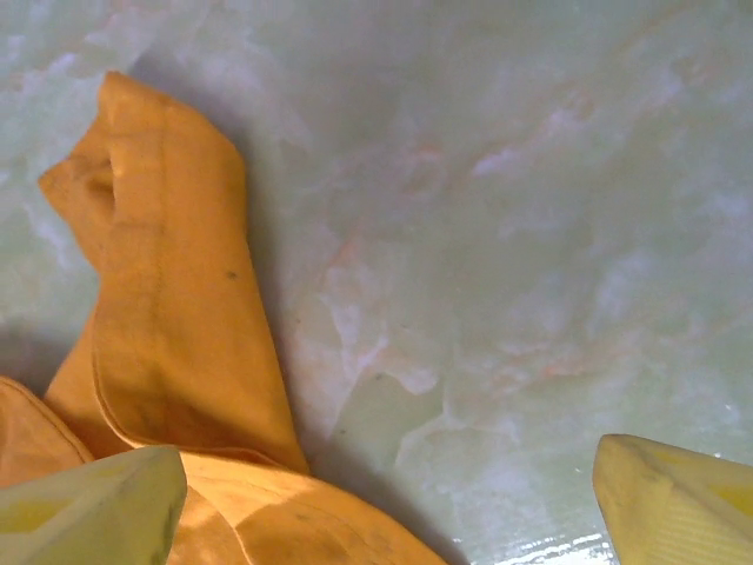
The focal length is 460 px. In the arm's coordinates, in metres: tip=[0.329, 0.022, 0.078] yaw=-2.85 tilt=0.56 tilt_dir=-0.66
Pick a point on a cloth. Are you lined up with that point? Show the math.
Cloth: at (171, 364)
Going straight down, the gripper lands at: (453, 392)
Offset right in the image ≈ -0.095 m
Offset up in the image ≈ 0.011 m
Image right, in the arm's axes = (cos(yaw), sin(yaw)) = (cos(-2.85), sin(-2.85)) = (-0.958, -0.287)
Image up, in the arm's axes = (-sin(yaw), cos(yaw)) = (0.287, -0.958)
Move = offset right × image right + offset up × image up = -0.095 × (-0.958, -0.287) + 0.011 × (0.287, -0.958) = (0.094, 0.017) m
New position = tip + move = (0.329, 0.022) + (0.094, 0.017) = (0.423, 0.039) m
Distance to move = √(0.094² + 0.017²) = 0.096 m
Lined up (within 0.02 m)? 0.096 ≥ 0.02, so no
